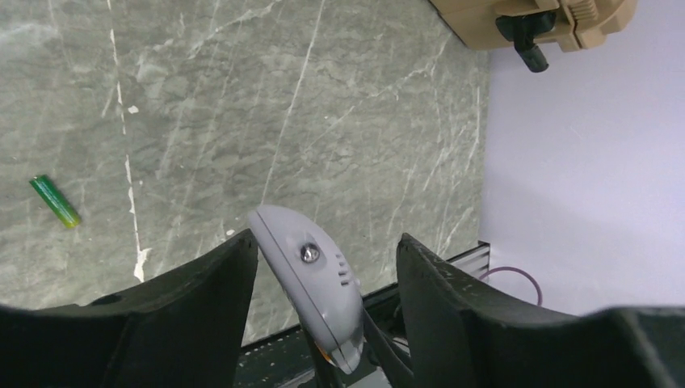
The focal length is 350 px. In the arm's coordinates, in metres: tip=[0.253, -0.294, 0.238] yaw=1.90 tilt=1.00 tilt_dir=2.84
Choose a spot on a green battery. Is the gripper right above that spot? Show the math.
Green battery: pixel (41, 182)
Where the gripper would land: (166, 188)
Offset right in the image: about -0.086 m
Offset up in the image: about 0.011 m
Image right, in the arm's axes = (cos(yaw), sin(yaw)) = (cos(1.90), sin(1.90)) = (-0.323, 0.946)
Image up, in the arm's axes = (-sin(yaw), cos(yaw)) = (-0.946, -0.323)
Move = offset right * image right + offset up * image up = -0.086 * (-0.323, 0.946) + 0.011 * (-0.946, -0.323) = (0.017, -0.085) m
Target = tip + move = (0.253, -0.294) + (0.017, -0.085) = (0.270, -0.379) m
Length of the move = sqrt(0.017^2 + (-0.085)^2) = 0.087 m
Lined up (within 0.02 m)? 0.087 >= 0.02, so no
